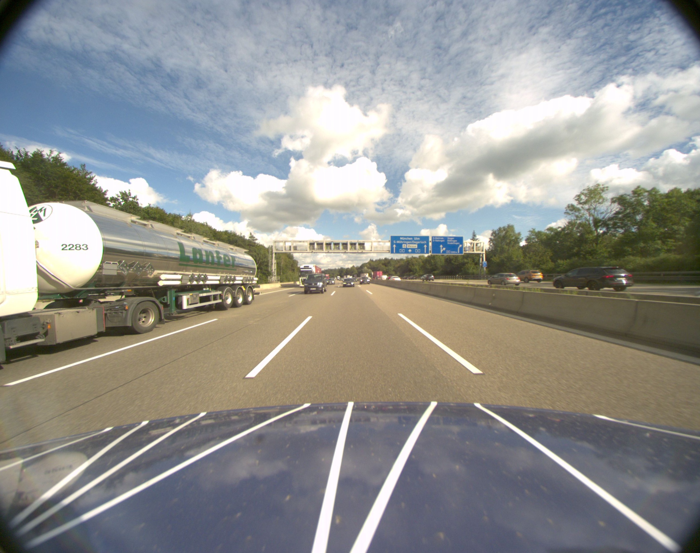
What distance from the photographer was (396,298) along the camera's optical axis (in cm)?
1725

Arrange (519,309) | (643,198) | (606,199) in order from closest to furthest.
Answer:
(519,309) → (643,198) → (606,199)

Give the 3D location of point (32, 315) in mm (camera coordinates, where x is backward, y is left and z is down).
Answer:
(-4872, 6312, 715)

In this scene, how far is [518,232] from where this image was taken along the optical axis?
7590cm

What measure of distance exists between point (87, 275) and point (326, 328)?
6374mm

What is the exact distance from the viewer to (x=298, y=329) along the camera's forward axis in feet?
26.5

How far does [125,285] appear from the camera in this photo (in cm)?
733

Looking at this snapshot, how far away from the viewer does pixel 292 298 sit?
63.9 feet

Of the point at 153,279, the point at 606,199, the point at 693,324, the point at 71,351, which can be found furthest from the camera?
the point at 606,199

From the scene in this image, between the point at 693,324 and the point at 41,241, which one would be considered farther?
the point at 41,241

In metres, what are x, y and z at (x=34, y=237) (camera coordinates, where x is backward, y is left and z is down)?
(-4.93, 6.36, -0.84)

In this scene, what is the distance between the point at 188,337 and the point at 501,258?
204 ft

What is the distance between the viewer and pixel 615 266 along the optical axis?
3061 centimetres

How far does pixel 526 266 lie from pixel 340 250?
1486 inches

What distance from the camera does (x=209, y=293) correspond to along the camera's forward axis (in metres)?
11.7

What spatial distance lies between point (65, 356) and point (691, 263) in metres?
42.9

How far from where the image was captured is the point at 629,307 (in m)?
5.57

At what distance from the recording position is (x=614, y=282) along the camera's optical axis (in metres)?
15.2

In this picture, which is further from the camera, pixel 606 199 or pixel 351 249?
pixel 351 249

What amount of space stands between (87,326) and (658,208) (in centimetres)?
5223

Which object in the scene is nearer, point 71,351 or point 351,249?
point 71,351

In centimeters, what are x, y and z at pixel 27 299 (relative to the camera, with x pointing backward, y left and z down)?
(-478, 630, 40)

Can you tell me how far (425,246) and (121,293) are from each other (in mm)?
54130
